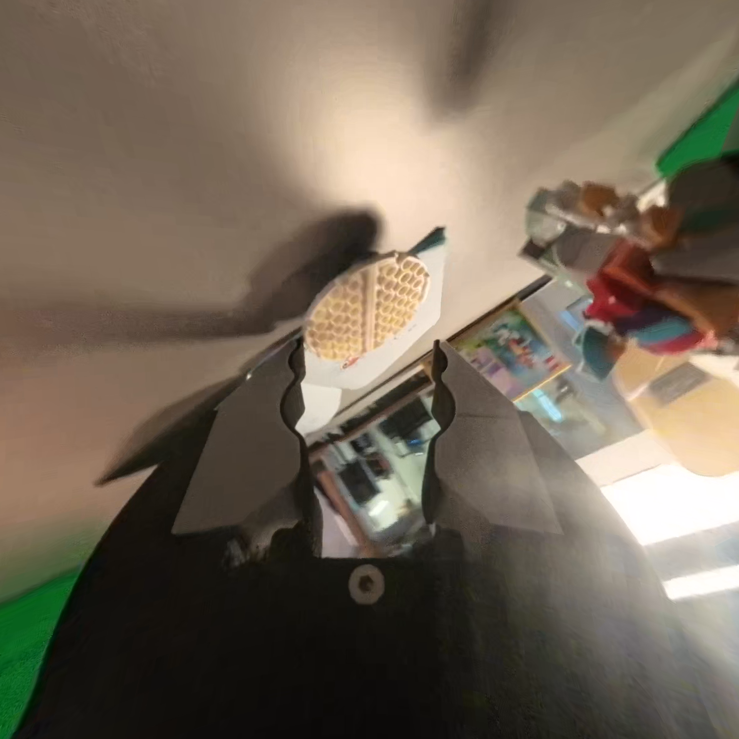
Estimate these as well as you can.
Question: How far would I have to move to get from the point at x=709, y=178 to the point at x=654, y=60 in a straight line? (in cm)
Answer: The distance is about 5.6 centimeters.

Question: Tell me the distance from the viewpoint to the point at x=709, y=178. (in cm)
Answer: It's roughly 12.4 centimeters from the lens.

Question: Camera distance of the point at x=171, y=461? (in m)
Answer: The depth is 0.077 meters.

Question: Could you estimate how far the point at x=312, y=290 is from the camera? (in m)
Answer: About 0.135 meters from the camera.

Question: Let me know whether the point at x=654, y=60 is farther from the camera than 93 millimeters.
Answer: Yes

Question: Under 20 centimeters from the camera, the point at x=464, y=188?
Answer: Yes

